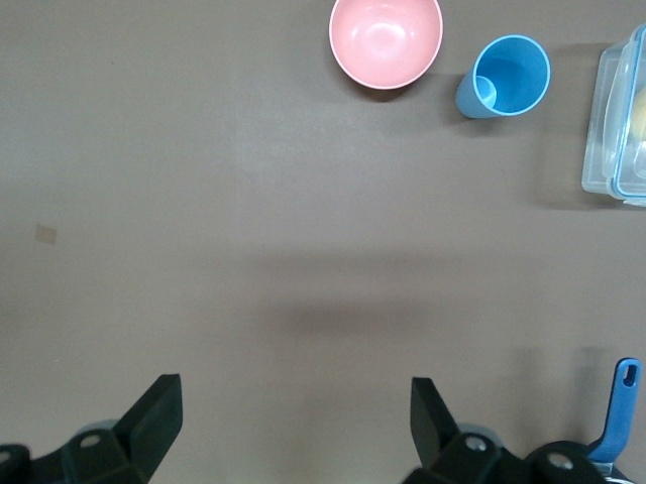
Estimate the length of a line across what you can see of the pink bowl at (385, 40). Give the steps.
Actual size ≈ 13.0 cm
Edge pixels: (331, 44), (439, 44)
Apparent size = 439 - 331 = 108 px
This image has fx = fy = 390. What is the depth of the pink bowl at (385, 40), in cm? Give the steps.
Distance from the camera = focal length × actual size / apparent size = 390 × 13.0 / 108 = 46.9 cm
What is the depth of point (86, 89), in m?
0.527
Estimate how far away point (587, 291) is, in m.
0.559
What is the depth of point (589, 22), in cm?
50.4
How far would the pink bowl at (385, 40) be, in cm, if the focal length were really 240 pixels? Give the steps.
Distance from the camera = focal length × actual size / apparent size = 240 × 13.0 / 108 = 28.9 cm
